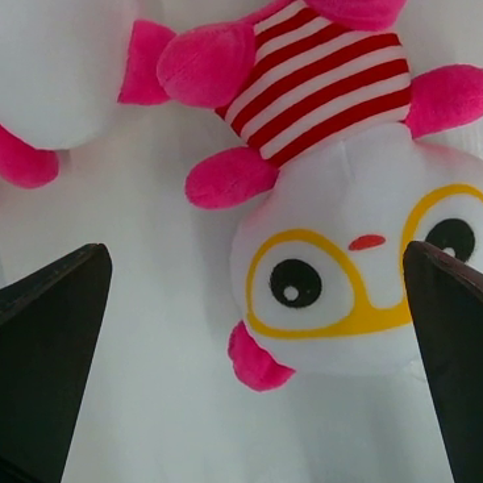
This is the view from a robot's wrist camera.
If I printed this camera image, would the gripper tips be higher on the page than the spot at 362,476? yes
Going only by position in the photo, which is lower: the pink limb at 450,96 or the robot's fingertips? the robot's fingertips
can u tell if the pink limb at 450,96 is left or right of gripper right
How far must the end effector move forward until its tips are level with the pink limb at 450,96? approx. 7.9 centimeters
